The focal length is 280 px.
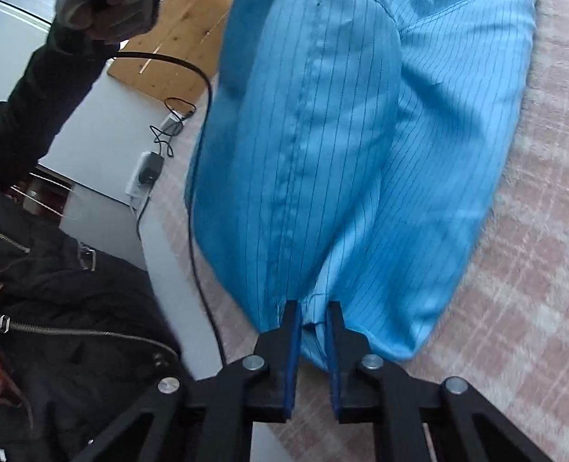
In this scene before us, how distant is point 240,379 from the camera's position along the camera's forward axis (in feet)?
0.221

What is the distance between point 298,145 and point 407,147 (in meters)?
0.066

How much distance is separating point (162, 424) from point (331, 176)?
10.9 cm

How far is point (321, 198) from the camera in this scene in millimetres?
118

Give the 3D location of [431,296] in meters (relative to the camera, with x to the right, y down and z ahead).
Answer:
(0.066, 0.030, 0.111)

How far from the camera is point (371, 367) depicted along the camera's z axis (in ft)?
0.226

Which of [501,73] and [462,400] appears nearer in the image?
[462,400]

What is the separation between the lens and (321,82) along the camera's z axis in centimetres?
10.8

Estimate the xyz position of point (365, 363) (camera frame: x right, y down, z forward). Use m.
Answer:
(0.023, 0.038, 0.071)

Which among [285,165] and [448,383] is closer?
[448,383]

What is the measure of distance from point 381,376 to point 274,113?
0.108m

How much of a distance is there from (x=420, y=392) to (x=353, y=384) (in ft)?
0.065

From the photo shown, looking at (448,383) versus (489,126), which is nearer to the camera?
(448,383)

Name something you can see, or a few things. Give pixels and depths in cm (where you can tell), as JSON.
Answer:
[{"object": "cloth", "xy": [334, 115], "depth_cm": 11.3}, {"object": "black cable", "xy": [191, 206]}]

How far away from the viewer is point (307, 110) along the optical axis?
0.111m

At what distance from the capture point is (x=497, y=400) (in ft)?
0.253

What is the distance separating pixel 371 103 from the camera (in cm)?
11.3

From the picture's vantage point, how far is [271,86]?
0.113 m
